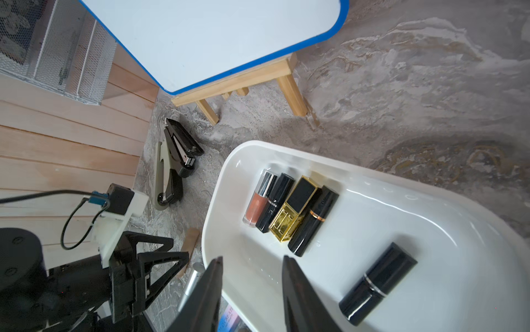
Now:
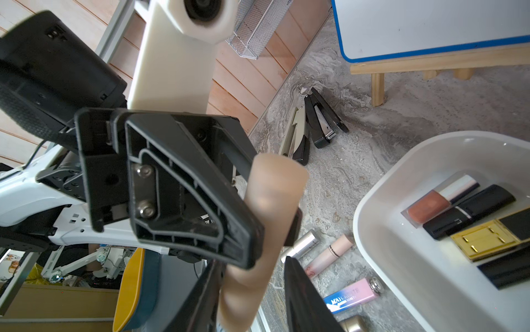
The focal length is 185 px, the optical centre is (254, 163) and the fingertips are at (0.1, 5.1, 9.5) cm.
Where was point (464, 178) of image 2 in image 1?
[266, 174]
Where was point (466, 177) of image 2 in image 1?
[266, 173]
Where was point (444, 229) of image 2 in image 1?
[265, 222]
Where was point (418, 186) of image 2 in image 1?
[249, 189]
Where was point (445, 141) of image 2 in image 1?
[238, 153]
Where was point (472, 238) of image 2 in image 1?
[279, 222]
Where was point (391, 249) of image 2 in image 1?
[248, 252]
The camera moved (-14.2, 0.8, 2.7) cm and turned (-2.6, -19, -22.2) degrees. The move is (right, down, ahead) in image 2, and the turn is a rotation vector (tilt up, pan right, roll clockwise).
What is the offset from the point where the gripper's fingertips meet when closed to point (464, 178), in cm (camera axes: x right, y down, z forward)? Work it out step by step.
Same point in image 1: (266, 174)
Lens distortion: small
Corrected for the turn = (266, 174) rotated by (2.6, 19, 22.2) degrees = (326, 183)
Parallax in x = 326 − 464 = -138 px
Pixels from centre = 326 − 254 = 72 px
Depth = (focal length × move right − pixels from centre × move ahead) ÷ parallax = (185 × (-14.2) − 72 × 2.7) ÷ (-138) = (-2627 − 194.4) ÷ (-138) = -2821.4 ÷ (-138) = 20.4 cm
Right of the camera ≈ 23.3 cm
Down from the camera ≈ 1.5 cm
From the fingertips = (right, down, depth) − fingertips = (23.3, 1.5, 20.4) − (0.1, 5.1, 9.5) = (23.2, -3.6, 10.9) cm
Between the fingers? no
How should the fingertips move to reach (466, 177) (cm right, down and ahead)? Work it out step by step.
Same point in image 1: (266, 173)
Lens distortion: small
Corrected for the turn = (266, 173) rotated by (2.6, 19, 22.2) degrees = (326, 182)
Parallax in x = 326 − 466 = -140 px
Pixels from centre = 326 − 254 = 72 px
Depth = (focal length × move right − pixels from centre × move ahead) ÷ parallax = (185 × (-14.2) − 72 × 2.7) ÷ (-140) = (-2627 − 194.4) ÷ (-140) = -2821.4 ÷ (-140) = 20.2 cm
Right of the camera = (x − centre x) × depth ÷ focal length = (466 − 254) × 20.2 ÷ 185 = 23.1 cm
Down from the camera = (y − centre y) × depth ÷ focal length = (177 − 163) × 20.2 ÷ 185 = 1.5 cm
From the fingertips = (right, down, depth) − fingertips = (23.1, 1.5, 20.2) − (0.1, 5.1, 9.5) = (23.0, -3.6, 10.7) cm
Between the fingers? no
